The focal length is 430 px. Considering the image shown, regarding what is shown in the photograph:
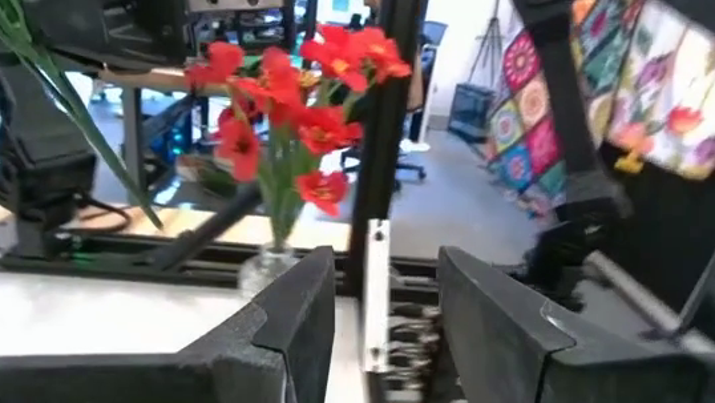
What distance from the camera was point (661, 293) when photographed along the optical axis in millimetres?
2094

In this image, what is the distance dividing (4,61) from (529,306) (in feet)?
0.963

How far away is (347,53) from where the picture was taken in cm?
25.6

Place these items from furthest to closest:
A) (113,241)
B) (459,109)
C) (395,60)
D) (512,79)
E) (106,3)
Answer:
(459,109) → (512,79) → (113,241) → (395,60) → (106,3)

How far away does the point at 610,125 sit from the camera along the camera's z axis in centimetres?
222.1

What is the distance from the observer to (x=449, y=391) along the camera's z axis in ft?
1.842

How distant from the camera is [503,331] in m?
0.072

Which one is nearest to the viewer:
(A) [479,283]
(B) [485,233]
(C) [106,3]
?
(A) [479,283]

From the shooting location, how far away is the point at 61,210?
466 mm

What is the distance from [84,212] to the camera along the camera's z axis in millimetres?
527

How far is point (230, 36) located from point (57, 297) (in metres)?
0.368

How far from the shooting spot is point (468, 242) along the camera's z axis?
2405mm

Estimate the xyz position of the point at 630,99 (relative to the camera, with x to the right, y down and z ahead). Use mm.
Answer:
(1330, -499, 2100)

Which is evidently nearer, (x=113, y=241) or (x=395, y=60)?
(x=395, y=60)

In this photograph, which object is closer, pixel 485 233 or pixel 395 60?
pixel 395 60

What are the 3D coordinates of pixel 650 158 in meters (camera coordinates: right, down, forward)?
(1.363, -0.198, 2.012)

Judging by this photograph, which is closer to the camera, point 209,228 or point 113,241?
point 209,228

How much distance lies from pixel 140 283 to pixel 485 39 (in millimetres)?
3479

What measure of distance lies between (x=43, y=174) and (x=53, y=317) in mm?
144

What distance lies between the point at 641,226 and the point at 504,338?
255.3 centimetres

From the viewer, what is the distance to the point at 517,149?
3005 millimetres

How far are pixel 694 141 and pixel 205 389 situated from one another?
2315mm

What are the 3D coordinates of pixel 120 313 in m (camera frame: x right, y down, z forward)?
(-0.240, 0.113, 0.429)
